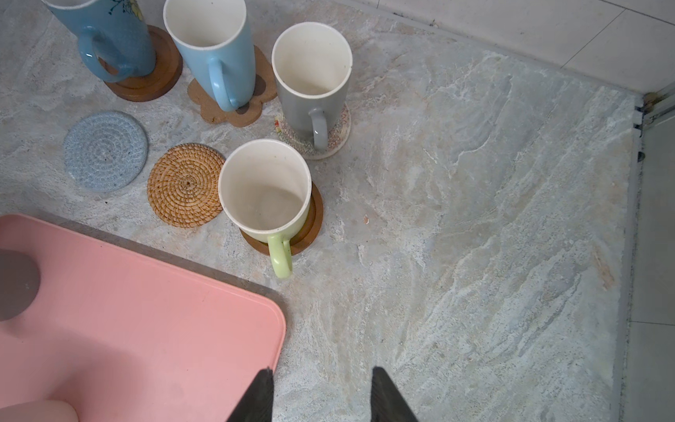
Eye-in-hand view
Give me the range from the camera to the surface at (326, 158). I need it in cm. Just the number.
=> 36.8
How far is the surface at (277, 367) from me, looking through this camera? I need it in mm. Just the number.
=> 291
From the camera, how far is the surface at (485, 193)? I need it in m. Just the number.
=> 0.381
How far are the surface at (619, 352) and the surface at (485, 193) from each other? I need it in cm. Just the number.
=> 24.0
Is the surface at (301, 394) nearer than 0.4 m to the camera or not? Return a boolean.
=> true
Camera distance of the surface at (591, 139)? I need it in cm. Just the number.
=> 42.2
